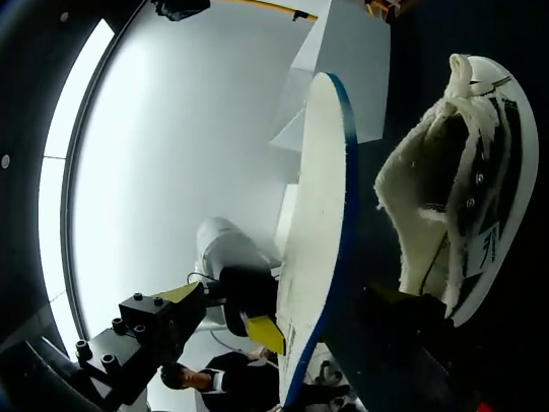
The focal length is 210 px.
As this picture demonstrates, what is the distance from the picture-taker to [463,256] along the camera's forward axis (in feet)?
0.278

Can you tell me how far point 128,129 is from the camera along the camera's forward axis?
1321 millimetres

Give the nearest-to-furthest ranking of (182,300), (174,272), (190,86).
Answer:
1. (182,300)
2. (190,86)
3. (174,272)

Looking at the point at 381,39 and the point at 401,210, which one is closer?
the point at 401,210

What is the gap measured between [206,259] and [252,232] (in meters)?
1.268

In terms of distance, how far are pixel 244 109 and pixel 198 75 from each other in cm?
47.2

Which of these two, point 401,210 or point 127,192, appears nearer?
point 401,210

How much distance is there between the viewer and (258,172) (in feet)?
4.932

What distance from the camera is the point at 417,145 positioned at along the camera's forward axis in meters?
0.136

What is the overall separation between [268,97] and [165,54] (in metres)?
0.978

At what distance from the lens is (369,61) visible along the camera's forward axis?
0.957ft

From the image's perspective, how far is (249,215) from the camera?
154.6 centimetres

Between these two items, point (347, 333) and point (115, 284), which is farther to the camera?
point (115, 284)

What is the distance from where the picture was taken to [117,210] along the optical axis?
4.541 ft

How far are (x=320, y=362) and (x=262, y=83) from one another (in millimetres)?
2305

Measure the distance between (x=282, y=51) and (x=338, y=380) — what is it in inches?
99.98

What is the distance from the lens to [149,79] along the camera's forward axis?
1.282m

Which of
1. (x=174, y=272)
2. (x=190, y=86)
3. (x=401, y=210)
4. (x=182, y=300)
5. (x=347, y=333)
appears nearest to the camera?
(x=182, y=300)

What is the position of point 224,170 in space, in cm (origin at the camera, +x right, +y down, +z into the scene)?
(-35.1, -24.7, 147.5)

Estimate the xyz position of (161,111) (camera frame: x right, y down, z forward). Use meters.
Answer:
(-0.853, -0.715, 1.344)

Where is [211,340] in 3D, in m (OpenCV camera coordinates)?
(-0.558, 1.153, 1.534)

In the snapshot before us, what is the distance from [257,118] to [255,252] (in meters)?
1.343

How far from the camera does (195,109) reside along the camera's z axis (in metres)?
1.379
